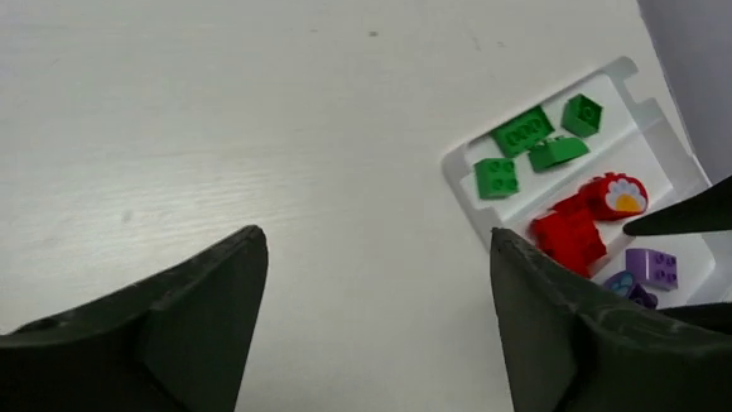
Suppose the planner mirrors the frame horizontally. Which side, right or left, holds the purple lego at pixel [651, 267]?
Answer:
Left
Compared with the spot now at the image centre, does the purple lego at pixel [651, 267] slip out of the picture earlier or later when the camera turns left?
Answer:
Earlier
